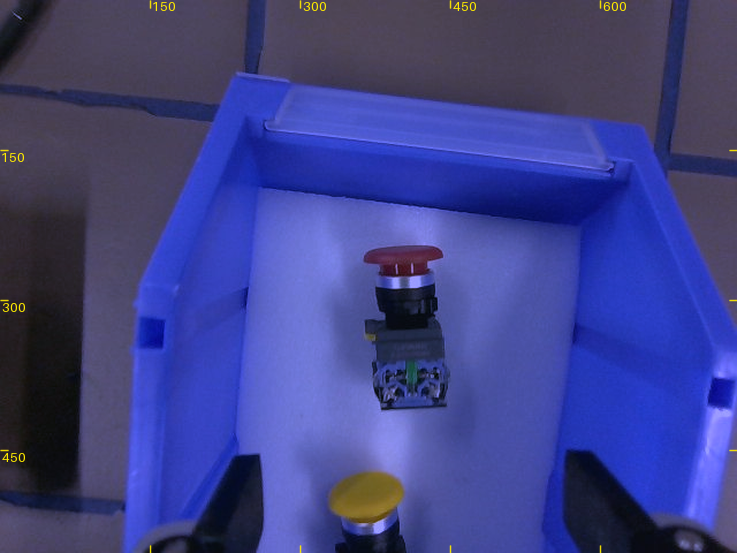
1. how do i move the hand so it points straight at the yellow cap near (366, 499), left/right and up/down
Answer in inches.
0.6 inches left and 2.5 inches down.
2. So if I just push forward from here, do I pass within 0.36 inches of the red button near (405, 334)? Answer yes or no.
No.
